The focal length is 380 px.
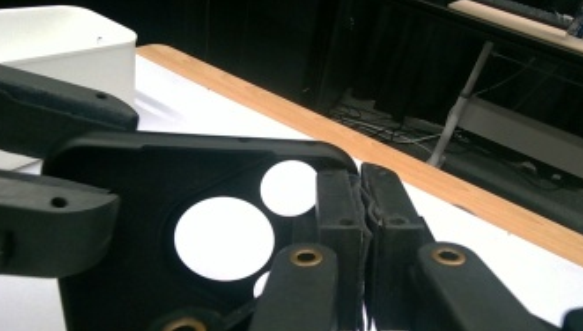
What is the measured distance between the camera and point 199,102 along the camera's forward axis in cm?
47.9

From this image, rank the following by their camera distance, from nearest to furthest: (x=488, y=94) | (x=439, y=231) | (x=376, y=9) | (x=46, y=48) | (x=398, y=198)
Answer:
(x=398, y=198) → (x=439, y=231) → (x=46, y=48) → (x=488, y=94) → (x=376, y=9)

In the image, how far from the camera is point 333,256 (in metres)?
0.069

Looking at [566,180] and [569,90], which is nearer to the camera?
[569,90]

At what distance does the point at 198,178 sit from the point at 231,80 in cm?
51.4

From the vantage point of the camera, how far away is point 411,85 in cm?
205.3

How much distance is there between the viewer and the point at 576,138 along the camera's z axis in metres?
1.435

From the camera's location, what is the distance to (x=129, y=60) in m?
0.364

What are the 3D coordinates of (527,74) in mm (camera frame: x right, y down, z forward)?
(1067, -411, 1654)

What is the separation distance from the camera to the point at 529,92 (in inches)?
66.69

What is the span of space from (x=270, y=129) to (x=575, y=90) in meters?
1.738

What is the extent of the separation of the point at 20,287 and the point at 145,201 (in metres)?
0.206

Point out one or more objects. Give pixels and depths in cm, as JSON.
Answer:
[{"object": "case", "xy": [150, 189], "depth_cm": 9.9}, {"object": "bin", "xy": [43, 36], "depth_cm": 39.8}]

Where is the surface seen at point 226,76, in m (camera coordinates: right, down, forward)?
(-0.099, -0.137, 0.603)

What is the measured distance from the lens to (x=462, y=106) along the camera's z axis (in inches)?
62.05

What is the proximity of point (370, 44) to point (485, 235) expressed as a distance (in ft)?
6.232

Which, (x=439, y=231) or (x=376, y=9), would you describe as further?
(x=376, y=9)

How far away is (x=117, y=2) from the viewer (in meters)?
1.261
